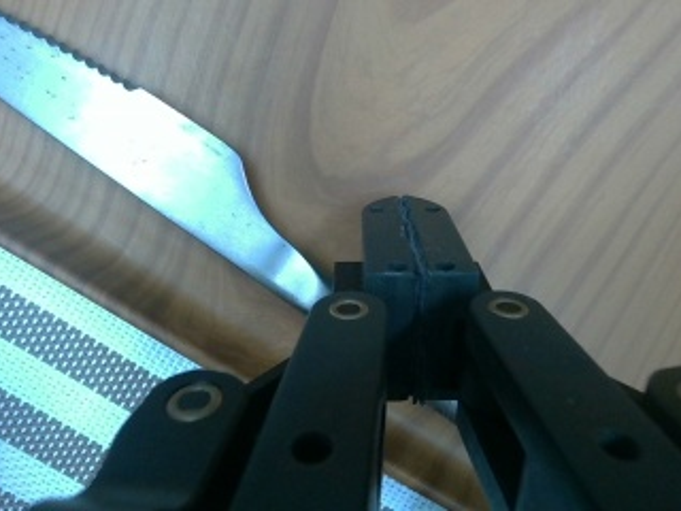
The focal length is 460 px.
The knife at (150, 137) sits 10.7 cm from the camera.
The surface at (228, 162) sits 10.8 cm from the camera.
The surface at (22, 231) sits 10.3 cm from the camera.
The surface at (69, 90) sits 10.6 cm from the camera.
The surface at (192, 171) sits 10.8 cm from the camera.
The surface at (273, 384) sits 7.1 cm from the camera.
